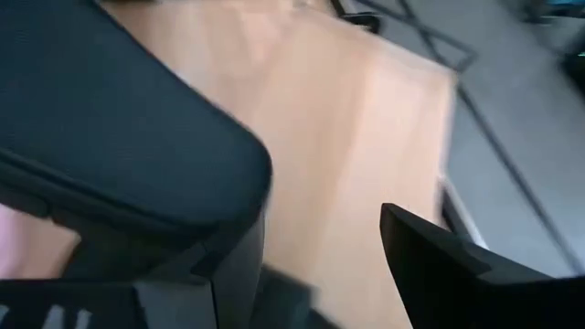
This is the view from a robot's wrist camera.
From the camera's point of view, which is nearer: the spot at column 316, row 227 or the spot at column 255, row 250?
The spot at column 255, row 250
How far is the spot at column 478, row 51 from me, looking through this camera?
2210 mm
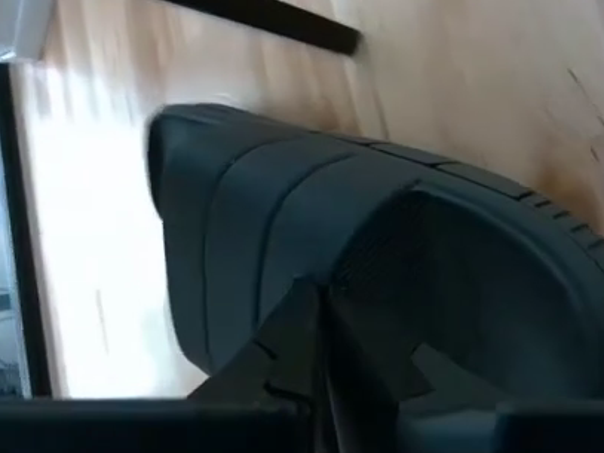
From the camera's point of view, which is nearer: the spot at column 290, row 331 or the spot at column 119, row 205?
The spot at column 290, row 331
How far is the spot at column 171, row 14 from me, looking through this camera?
289 mm
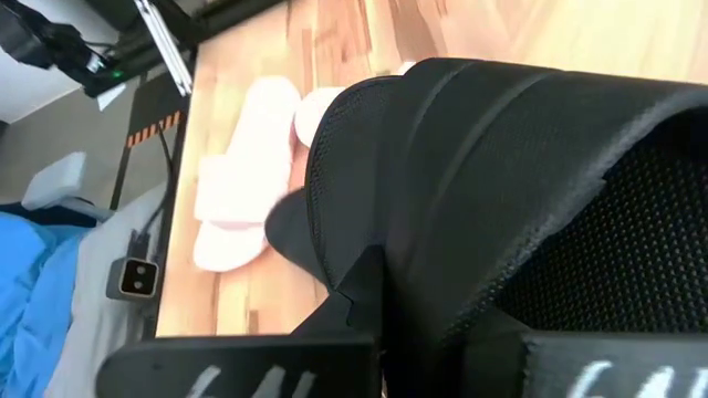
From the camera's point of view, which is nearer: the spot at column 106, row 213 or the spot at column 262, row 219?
The spot at column 262, row 219
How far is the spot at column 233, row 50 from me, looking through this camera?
587 mm
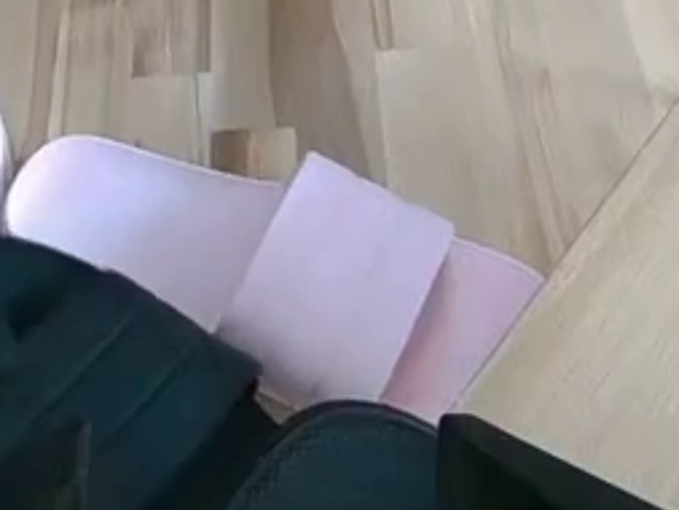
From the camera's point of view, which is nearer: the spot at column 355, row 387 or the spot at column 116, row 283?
The spot at column 116, row 283
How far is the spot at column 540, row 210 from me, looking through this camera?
437 mm
